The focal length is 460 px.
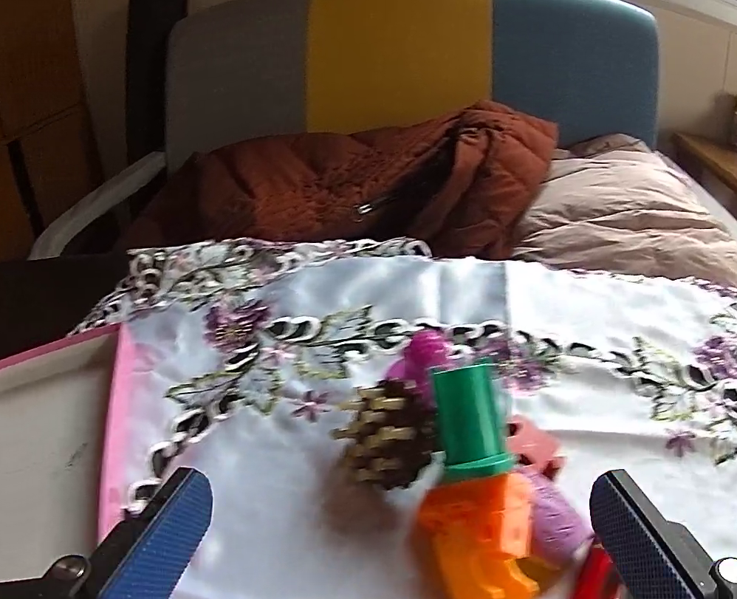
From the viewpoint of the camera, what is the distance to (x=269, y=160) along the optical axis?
2.560 ft

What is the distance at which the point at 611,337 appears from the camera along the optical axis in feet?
1.15

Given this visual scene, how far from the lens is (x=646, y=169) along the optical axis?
1.971 feet

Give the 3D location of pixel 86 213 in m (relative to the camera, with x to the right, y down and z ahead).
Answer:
(-0.557, -0.178, 0.761)

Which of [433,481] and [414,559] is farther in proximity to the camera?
[433,481]

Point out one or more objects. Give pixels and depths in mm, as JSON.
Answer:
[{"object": "pillow", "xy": [625, 221], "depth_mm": 530}, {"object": "orange block toy", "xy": [485, 553], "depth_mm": 180}, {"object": "brown pinecone", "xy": [385, 435], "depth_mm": 225}, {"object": "rust-coloured jacket", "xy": [374, 176], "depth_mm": 683}, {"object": "green cylinder", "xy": [470, 420], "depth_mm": 222}, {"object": "white floral tablecloth", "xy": [662, 487], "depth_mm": 230}]

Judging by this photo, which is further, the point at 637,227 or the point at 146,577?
the point at 637,227

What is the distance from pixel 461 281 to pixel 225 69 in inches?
32.06

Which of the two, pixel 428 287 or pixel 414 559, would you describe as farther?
pixel 428 287

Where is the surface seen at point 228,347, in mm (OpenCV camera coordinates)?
(-117, 38, 364)

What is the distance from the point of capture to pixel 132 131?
1.07 meters

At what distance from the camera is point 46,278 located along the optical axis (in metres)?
0.50

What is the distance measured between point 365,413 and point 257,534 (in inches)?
3.65

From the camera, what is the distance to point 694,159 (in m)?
0.88

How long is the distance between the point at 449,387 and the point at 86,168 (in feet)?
4.99

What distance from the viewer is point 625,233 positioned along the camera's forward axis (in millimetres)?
520

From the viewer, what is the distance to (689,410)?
27.7cm

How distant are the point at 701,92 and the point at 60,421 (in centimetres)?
151.1
